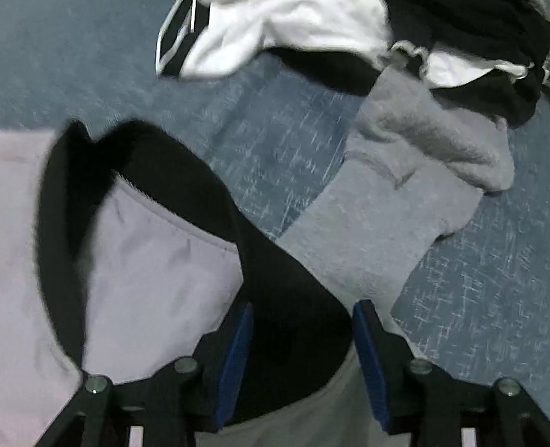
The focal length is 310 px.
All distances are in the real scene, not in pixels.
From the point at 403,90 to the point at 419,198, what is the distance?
71 mm

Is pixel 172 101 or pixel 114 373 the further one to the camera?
pixel 172 101

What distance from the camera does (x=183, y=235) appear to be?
154 mm

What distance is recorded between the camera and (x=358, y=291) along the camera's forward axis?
0.15 meters

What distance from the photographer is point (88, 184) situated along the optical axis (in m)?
0.15

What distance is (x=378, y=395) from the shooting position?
0.07m

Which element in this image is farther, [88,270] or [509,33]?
[509,33]

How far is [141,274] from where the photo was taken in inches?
5.60

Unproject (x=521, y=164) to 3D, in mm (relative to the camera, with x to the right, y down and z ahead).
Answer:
(257, -65, 242)

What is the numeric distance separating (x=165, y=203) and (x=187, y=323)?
0.06 metres

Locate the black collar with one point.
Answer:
(283,287)

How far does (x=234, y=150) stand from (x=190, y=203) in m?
0.05

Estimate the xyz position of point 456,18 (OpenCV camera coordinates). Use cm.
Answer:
(14.5, -17.3, 17.9)

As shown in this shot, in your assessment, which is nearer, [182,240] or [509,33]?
[182,240]

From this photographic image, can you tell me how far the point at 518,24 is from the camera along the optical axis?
18.2 centimetres

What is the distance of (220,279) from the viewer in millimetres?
147

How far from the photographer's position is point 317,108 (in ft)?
0.69

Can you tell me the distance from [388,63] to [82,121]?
0.21 metres
